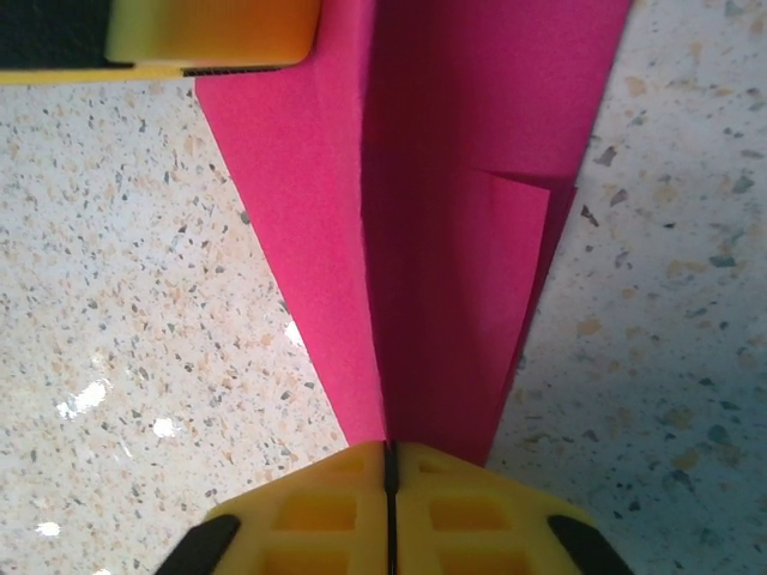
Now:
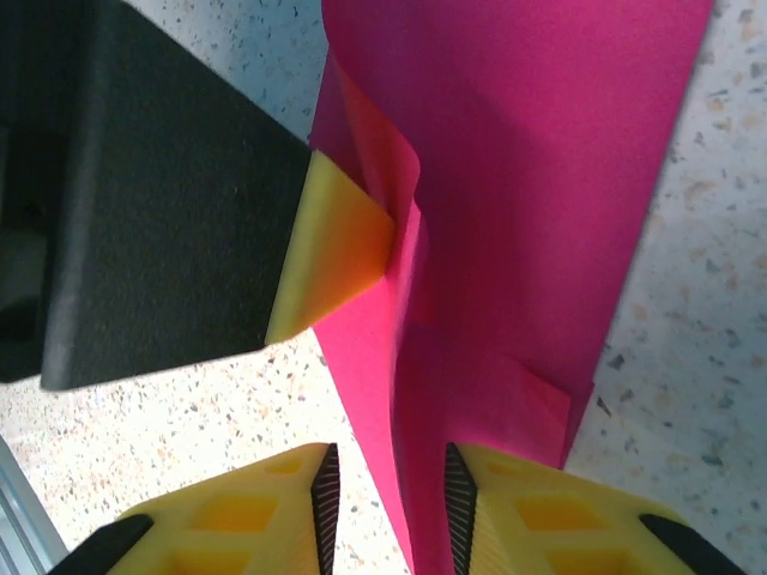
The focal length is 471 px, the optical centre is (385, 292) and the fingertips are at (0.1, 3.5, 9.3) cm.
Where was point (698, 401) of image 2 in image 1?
[707, 190]
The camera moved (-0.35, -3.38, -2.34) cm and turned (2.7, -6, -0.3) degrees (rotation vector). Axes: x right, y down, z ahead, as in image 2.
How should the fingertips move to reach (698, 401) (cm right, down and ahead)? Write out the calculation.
In image 1: (707, 190)
Lens distortion: small
Corrected for the turn = (707, 190) rotated by (-2.7, 6, 0.3) degrees = (782, 208)
Parallax in y = 208 - 401 = -193 px
Pixels from centre = 208 - 292 = -84 px
Depth = (focal length * move down - pixels from centre * move ahead) / parallax = (471 * (-3.38) - (-84) * (-2.34)) / (-193) = (-1591.98 - 196.56) / (-193) = -1788.54 / (-193) = 9.3 cm
Right of the camera = (x - centre x) * depth / focal length = (698 - 385) * 9.3 / 471 = 6.2 cm
Down from the camera = (y - centre y) * depth / focal length = (401 - 292) * 9.3 / 471 = 2.2 cm
Offset = (right, down, depth) - fingertips = (6.2, 2.2, 9.3) - (0.1, 3.5, 9.3) = (6.1, -1.3, 0.0) cm
If I closed now, would that point be between the fingertips? no
